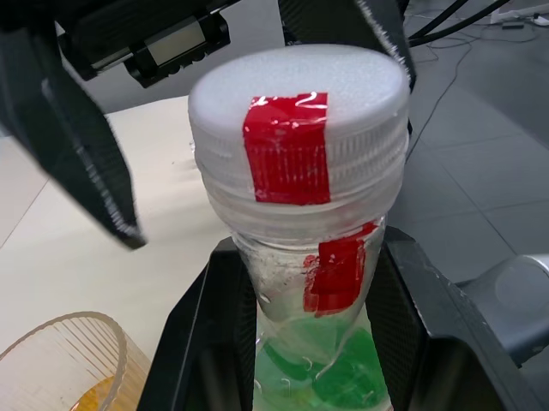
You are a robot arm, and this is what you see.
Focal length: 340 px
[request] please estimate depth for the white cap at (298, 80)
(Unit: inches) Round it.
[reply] 2 in
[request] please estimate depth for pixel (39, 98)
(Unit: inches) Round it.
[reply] 3 in
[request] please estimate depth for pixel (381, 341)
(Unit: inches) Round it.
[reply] 3 in
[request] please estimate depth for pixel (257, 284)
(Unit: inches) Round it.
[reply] 3 in
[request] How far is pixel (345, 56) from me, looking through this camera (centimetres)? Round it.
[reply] 6 cm
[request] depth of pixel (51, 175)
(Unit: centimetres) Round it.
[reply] 6 cm
